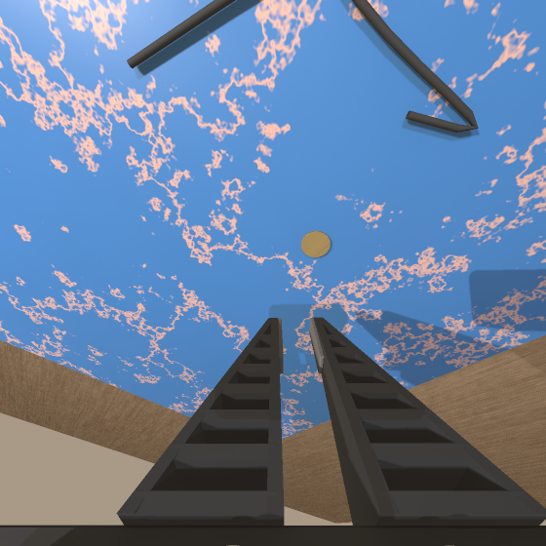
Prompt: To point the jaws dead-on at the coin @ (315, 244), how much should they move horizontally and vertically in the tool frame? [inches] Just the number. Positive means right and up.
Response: [0.7, 1.0]

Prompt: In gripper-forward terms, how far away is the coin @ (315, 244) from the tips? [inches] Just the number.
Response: 2.2

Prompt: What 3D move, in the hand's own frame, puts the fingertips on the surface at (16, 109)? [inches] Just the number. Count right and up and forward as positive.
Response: [-6.3, 4.0, 2.5]

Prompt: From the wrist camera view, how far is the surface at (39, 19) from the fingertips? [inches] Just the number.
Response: 7.5

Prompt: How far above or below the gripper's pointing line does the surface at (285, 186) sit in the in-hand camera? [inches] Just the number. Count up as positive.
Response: 2.4

